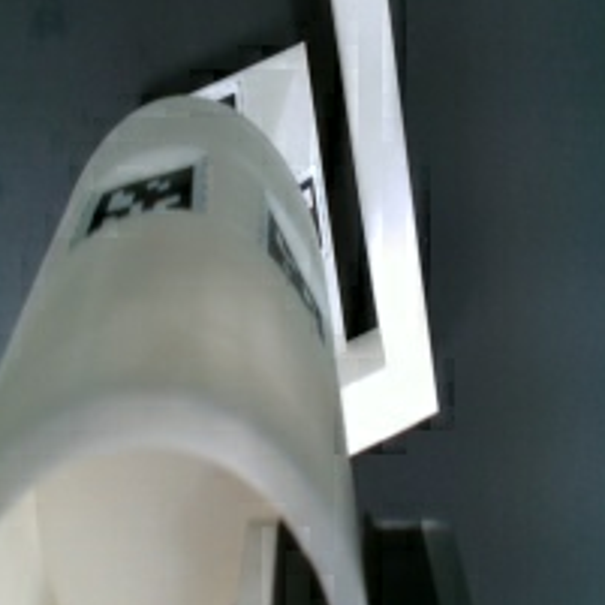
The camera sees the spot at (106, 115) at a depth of 22.9 cm.
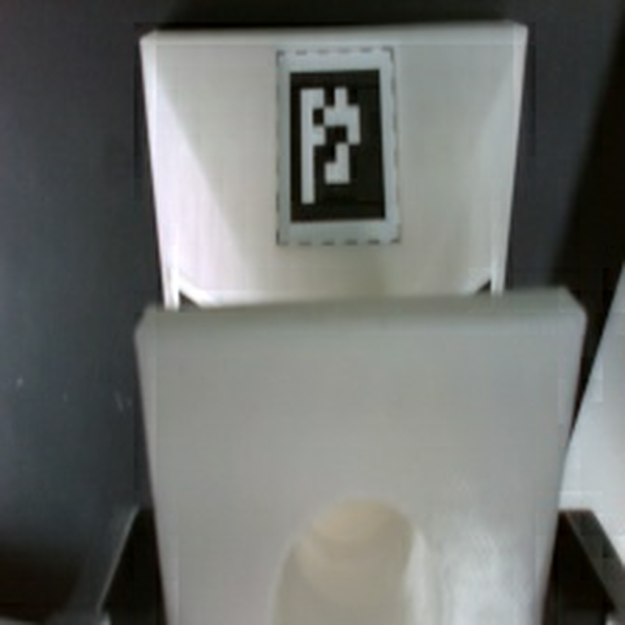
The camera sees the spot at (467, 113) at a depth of 8.9 cm.
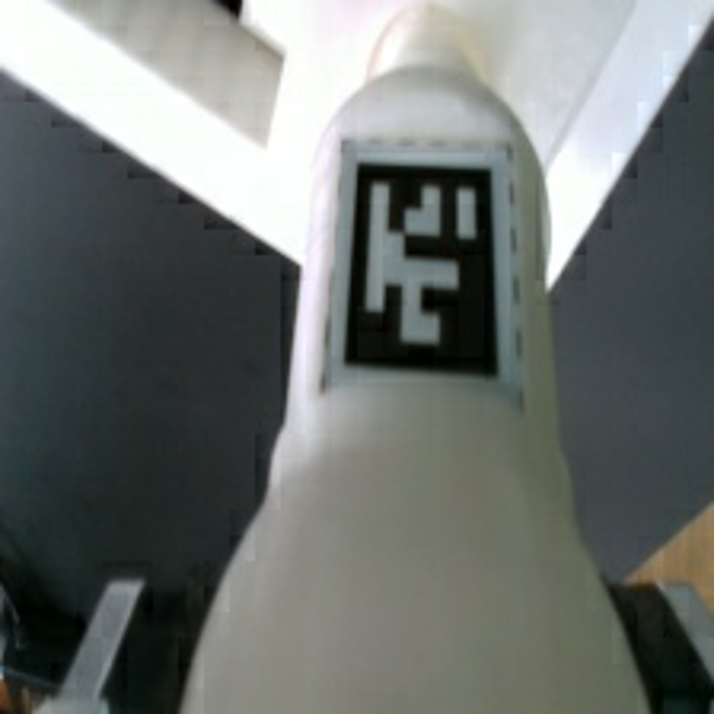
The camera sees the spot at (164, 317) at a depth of 23.7 cm.
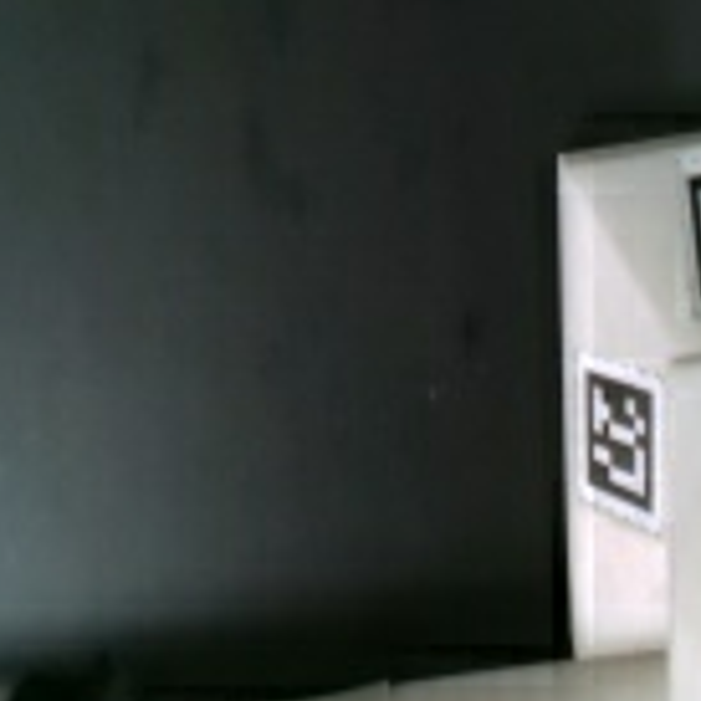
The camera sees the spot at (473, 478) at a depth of 24.7 cm.
